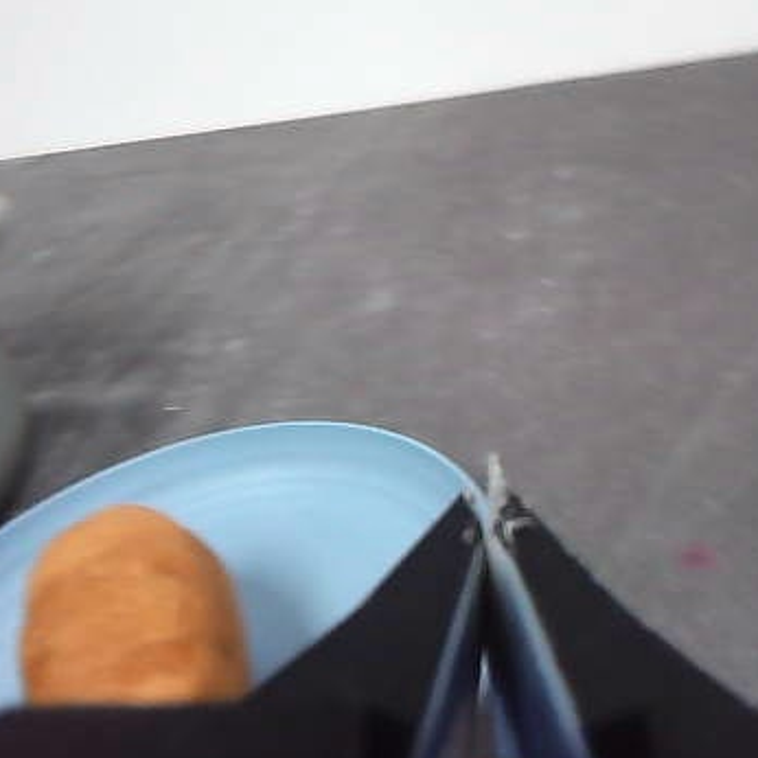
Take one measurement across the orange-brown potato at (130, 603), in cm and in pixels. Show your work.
Real size ≈ 5.3 cm
Edge pixels: (26, 605), (236, 601)
Size in pixels = √((236 - 26)² + (605 - 601)²) = 210 px
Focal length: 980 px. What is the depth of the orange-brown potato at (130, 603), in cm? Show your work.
Distance = focal length · real size / size in pixels = 980 · 5.3 / 210 = 24.7 cm
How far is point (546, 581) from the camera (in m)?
0.10
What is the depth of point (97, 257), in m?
0.63
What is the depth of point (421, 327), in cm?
46.8
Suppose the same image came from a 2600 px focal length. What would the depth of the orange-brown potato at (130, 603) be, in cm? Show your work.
Distance = focal length · real size / size in pixels = 2600 · 5.3 / 210 = 65.6 cm
